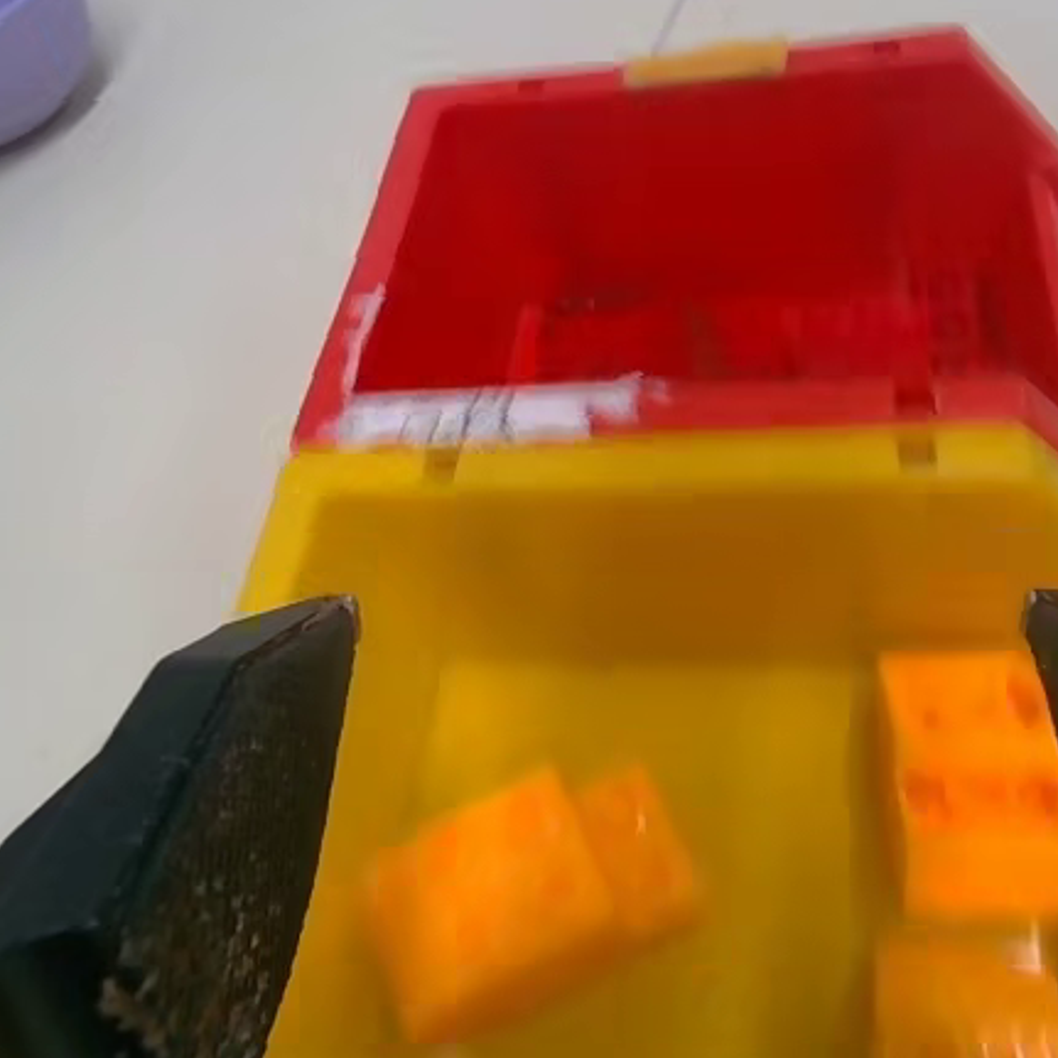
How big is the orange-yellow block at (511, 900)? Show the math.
Physical size ≈ 4.3 cm
Endpoints: (383, 964), (592, 860)
Size in pixels = √((592 - 383)² + (964 - 860)²) = 233 px
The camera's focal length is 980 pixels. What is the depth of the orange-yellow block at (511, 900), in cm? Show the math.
Distance from the camera = focal length × physical size / size in pixels = 980 × 4.3 / 233 = 18.1 cm
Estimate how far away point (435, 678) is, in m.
0.221
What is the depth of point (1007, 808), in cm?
17.1
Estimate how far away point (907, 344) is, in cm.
25.9
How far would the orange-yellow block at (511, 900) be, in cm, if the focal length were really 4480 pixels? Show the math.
Distance from the camera = focal length × physical size / size in pixels = 4480 × 4.3 / 233 = 82.7 cm
